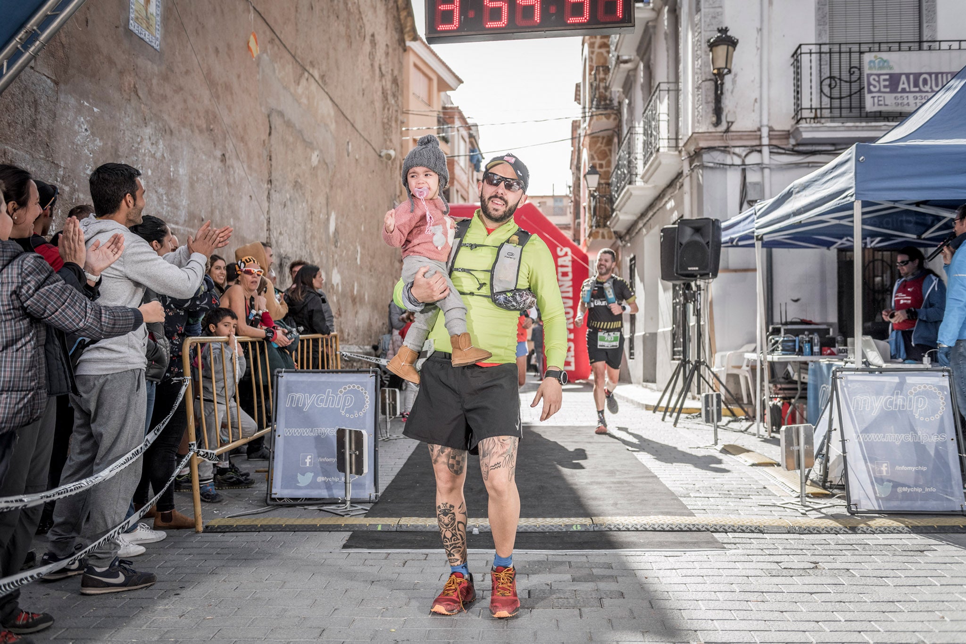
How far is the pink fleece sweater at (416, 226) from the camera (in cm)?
351.8
